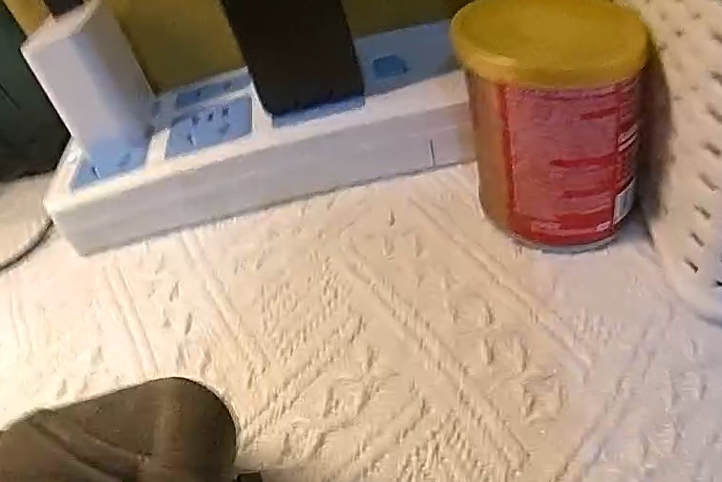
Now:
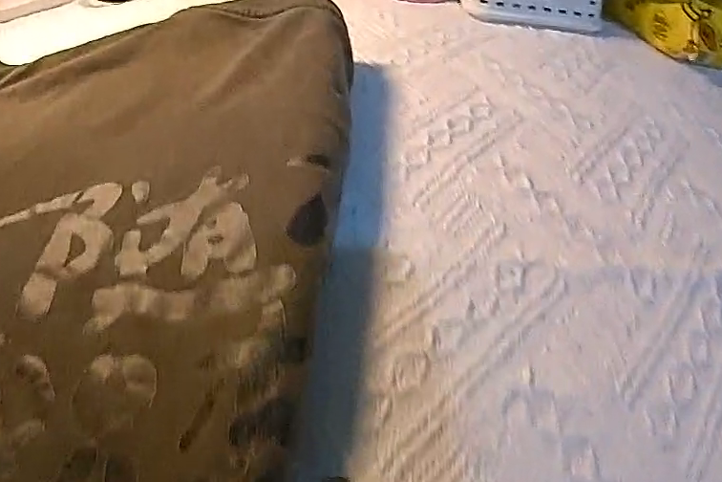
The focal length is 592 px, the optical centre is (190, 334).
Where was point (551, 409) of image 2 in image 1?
out of view
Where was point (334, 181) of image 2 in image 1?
out of view
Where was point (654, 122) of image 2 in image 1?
out of view
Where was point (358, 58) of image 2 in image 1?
out of view
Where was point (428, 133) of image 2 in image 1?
out of view
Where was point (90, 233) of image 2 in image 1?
out of view
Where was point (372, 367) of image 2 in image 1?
out of view
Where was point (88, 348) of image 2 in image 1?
out of view
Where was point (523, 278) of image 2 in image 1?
out of view
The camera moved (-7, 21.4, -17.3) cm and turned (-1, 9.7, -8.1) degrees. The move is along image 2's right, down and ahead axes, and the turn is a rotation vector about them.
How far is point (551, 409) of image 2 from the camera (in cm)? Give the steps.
Match in image 1: out of view, so can't triangulate
Estimated depth ≈ 14.0 cm
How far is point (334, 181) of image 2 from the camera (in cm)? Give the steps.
Match in image 1: out of view, so can't triangulate
Estimated depth ≈ 18.7 cm
